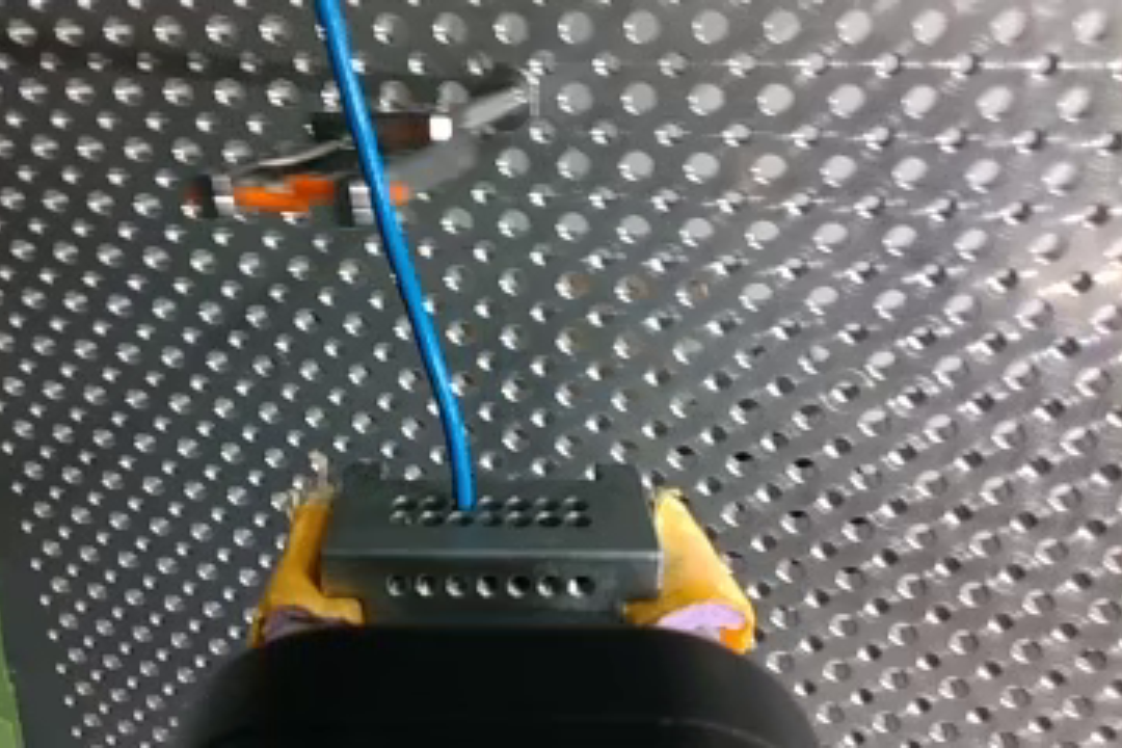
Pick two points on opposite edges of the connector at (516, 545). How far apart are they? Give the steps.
Physical span ≈ 4.0 cm
Edge pixels: (322, 545), (656, 545)
Apparent span = 656 - 322 = 334 px
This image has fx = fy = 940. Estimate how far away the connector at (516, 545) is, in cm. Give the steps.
Distance from the camera = focal length * physical span / apparent span = 940 * 4.0 / 334 = 11.3 cm
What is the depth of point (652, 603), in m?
0.113
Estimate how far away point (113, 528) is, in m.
0.419
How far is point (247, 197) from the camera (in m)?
0.161
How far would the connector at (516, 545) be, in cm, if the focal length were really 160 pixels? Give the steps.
Distance from the camera = focal length * physical span / apparent span = 160 * 4.0 / 334 = 1.9 cm
